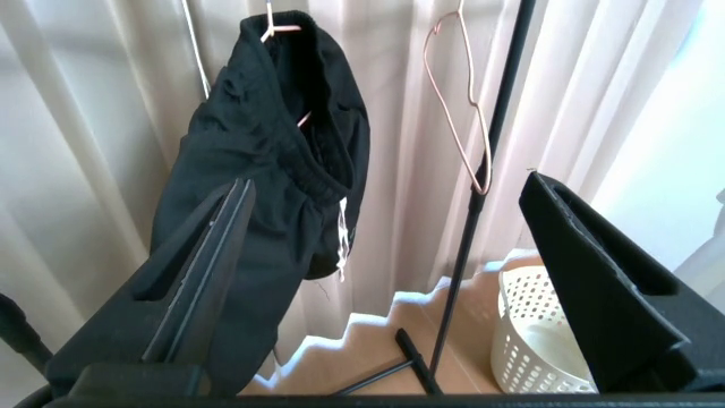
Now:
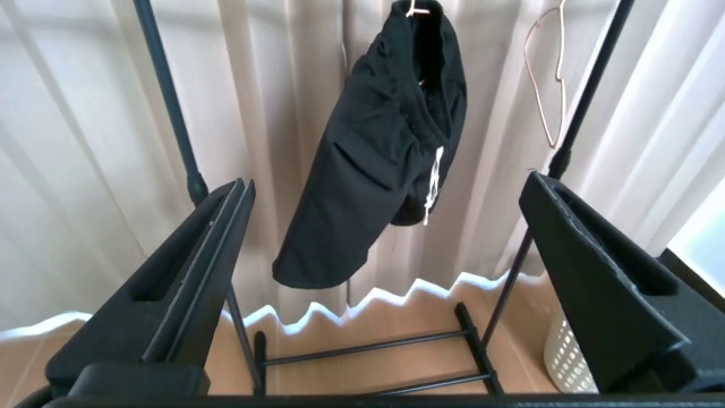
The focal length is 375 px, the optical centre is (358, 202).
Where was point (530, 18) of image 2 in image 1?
[424, 23]
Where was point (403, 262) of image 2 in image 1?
[333, 299]
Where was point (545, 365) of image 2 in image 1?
[496, 381]
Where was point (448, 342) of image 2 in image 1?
[394, 378]
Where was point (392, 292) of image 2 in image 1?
[327, 337]
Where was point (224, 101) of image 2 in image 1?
[51, 162]
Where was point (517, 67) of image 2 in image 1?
[418, 78]
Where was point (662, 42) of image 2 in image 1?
[554, 39]
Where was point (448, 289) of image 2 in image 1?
[385, 316]
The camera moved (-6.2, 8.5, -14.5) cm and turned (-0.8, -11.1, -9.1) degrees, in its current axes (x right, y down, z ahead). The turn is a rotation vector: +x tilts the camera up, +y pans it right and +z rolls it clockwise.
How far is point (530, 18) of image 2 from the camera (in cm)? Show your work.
In image 1: (424, 23)
Lens distortion: small
Without the rotation = (424, 23) rotated by (0.8, 11.1, 9.1) degrees = (534, 25)
Parallax in y = 25 − 18 = 7 px, too small to triangulate
Depth by eye ≈ 83.4 cm
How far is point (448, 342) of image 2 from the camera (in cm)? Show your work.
In image 1: (394, 378)
Lens distortion: small
Without the rotation = (394, 378) rotated by (0.8, 11.1, 9.1) degrees = (440, 386)
Parallax in y = 386 − 342 = 44 px
Pixels from centre = 386 − 202 = 184 px
Depth = (focal length × move down − pixels from centre × move ahead) ÷ parallax = (375 × 8.5 − 184 × (-14.5)) ÷ 44 = (3187.5 − (-2668)) ÷ 44 = 5855.5 ÷ 44 = 133.1 cm
